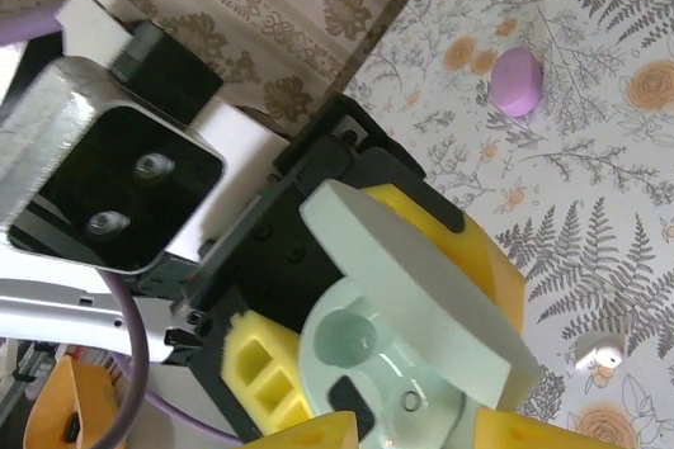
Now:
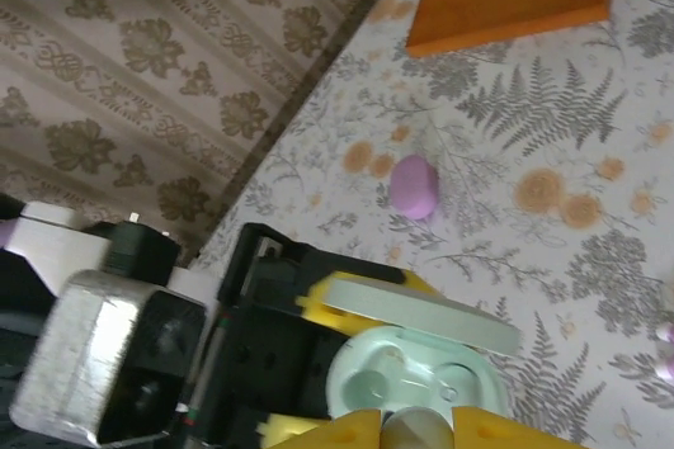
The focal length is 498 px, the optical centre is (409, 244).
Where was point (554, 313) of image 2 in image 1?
[657, 216]
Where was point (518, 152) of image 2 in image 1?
[636, 43]
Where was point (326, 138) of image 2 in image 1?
[428, 35]
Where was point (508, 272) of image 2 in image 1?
[610, 171]
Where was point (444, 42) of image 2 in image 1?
out of view
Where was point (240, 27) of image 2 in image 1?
out of view
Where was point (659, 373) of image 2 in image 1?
out of view
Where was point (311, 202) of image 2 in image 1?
[409, 100]
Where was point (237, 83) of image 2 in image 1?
out of view
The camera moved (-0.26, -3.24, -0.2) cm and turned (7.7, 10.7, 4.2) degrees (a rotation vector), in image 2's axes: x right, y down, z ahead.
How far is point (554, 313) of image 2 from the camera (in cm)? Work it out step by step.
Match in image 1: (657, 216)
Lens distortion: small
Without the rotation = (657, 216) rotated by (-7.7, -10.7, -4.2) degrees = (549, 269)
Disparity in y = 269 - 313 = -44 px
Pixels from centre = 269 - 244 = 25 px
Depth = (focal length * move down - pixels from centre * move ahead) / disparity = (498 * (-3.24) - 25 * (-0.2)) / (-44) = (-1613.52 - (-5)) / (-44) = -1608.52 / (-44) = 36.6 cm
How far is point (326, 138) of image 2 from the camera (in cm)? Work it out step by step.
Match in image 1: (428, 35)
Lens distortion: small
Without the rotation = (428, 35) rotated by (-7.7, -10.7, -4.2) degrees = (323, 110)
Disparity in y = 110 - 138 = -28 px
Pixels from centre = 110 - 244 = -134 px
Depth = (focal length * move down - pixels from centre * move ahead) / disparity = (498 * (-3.24) - (-134) * (-0.2)) / (-28) = (-1613.52 - 26.8) / (-28) = -1640.32 / (-28) = 58.6 cm
